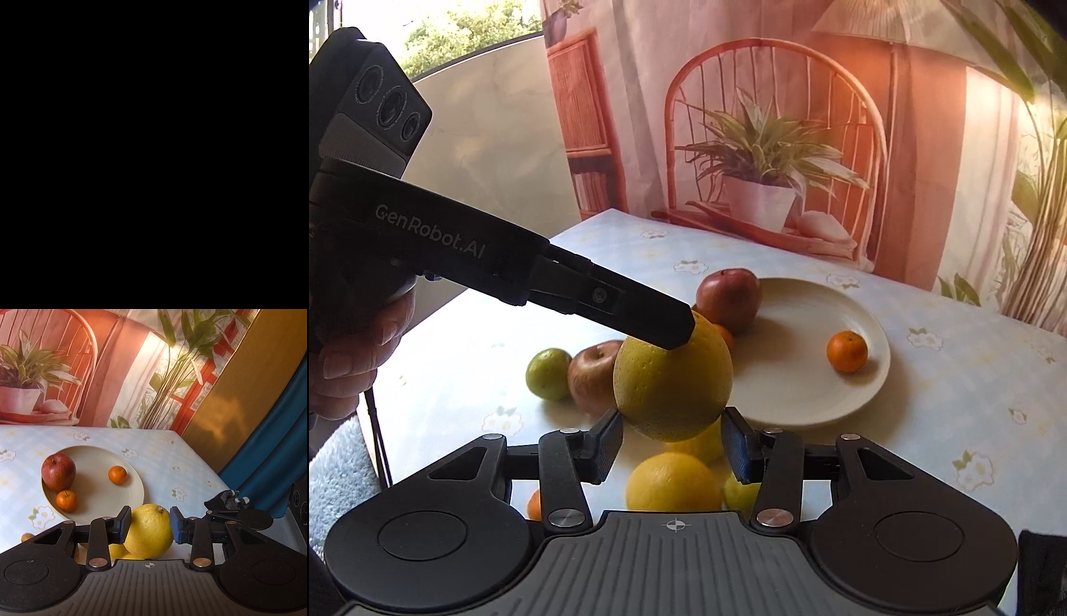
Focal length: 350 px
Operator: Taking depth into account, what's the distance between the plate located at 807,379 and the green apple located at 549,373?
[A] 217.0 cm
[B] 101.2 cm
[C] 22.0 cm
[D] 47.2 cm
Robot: C
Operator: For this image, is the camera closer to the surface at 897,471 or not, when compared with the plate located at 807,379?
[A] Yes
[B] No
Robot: A
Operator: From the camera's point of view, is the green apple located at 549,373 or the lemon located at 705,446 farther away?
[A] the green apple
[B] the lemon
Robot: A
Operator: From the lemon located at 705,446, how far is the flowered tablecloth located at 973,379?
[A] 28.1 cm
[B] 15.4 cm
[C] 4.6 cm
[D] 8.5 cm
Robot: A
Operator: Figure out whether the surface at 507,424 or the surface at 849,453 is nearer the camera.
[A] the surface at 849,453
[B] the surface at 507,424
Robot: A
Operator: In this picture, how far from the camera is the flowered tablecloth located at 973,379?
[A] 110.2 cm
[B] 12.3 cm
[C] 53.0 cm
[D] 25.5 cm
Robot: D
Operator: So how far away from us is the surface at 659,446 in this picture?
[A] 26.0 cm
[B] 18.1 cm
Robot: A
